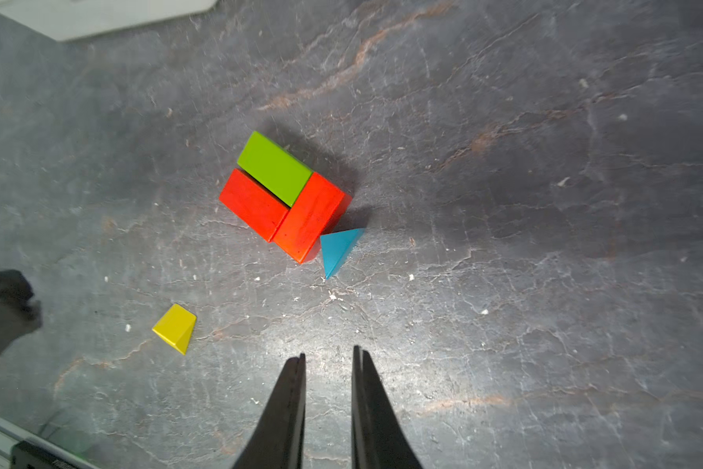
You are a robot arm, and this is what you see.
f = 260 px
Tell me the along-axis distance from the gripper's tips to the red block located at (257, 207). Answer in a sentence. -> That'd be 0.132 m.
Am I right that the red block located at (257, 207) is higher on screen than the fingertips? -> Yes.
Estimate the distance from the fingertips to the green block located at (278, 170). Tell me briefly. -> Around 0.147 m, I'd say.
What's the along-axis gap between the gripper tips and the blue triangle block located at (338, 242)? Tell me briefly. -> Approximately 0.109 m.
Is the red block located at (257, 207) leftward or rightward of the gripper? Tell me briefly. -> The red block located at (257, 207)? left.
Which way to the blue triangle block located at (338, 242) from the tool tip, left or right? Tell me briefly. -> Right, as far as I can tell.
